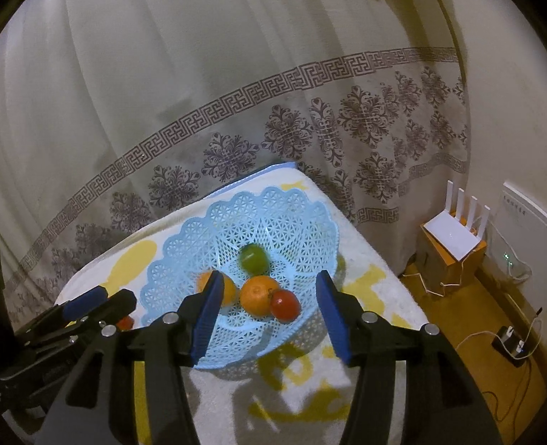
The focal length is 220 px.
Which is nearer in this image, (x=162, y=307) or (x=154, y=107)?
(x=162, y=307)

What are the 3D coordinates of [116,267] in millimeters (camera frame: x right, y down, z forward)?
(-352, 101, 393)

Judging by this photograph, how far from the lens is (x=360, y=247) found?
21.7cm

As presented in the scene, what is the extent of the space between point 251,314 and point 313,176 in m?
0.427

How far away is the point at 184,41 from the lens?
314mm

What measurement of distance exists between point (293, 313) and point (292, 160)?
1.419 ft

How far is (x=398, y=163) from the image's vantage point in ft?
1.860

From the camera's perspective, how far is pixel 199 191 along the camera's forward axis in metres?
0.517

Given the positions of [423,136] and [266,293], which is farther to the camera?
[423,136]

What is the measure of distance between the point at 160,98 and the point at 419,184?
0.809 metres

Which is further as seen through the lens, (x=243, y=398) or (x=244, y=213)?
(x=244, y=213)

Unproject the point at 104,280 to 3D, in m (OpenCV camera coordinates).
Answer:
(-0.370, 0.129, 0.363)

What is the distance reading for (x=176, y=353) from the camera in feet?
0.196

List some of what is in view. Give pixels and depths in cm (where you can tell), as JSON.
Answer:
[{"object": "red tomato", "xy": [285, 305], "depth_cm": 16.0}, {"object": "light-blue lace basket", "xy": [184, 237]}, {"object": "orange", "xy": [258, 295], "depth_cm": 18.0}]

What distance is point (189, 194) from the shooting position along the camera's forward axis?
20.12 inches

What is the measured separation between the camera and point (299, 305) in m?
0.163

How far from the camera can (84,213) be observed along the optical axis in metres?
0.423

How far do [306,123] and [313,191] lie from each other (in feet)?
0.734
